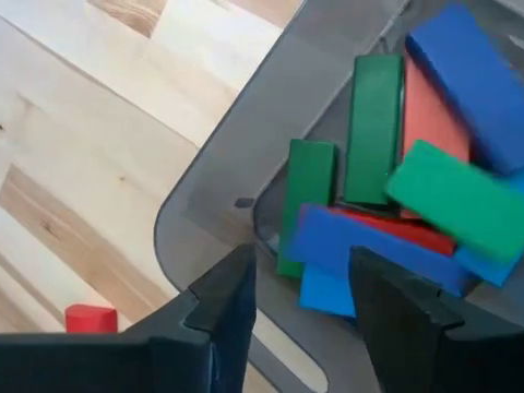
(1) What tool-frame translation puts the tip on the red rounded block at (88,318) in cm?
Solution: left: 13.5, down: 10.6, forward: 10.2
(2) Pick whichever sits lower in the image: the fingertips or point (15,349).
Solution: point (15,349)
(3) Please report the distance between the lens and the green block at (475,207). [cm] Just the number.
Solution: 15.3
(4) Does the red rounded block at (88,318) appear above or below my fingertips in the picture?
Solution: below
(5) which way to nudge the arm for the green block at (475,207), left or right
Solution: right
